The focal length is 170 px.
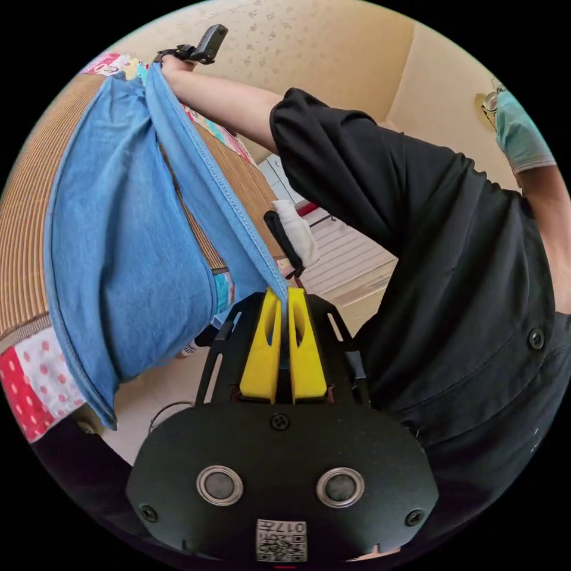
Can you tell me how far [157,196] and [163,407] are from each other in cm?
96.7

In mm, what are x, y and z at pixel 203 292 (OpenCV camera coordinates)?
(-142, 0, 262)

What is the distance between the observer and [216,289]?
303mm

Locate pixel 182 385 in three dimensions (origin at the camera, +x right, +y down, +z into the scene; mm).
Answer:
(-617, 538, 773)

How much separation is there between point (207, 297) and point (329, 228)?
3.11 m

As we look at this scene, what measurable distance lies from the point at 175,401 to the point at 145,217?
967mm

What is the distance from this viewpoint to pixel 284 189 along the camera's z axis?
246.8cm

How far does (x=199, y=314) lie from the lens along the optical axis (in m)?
0.26

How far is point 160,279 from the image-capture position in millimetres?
186

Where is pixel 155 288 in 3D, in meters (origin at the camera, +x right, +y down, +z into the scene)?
(-0.171, -0.006, 0.176)

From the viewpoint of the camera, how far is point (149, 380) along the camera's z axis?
2.016ft

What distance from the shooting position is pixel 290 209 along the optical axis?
92.4cm

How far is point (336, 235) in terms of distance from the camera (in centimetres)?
300.4

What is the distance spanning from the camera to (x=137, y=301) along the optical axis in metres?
0.15

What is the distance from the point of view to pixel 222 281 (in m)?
0.33
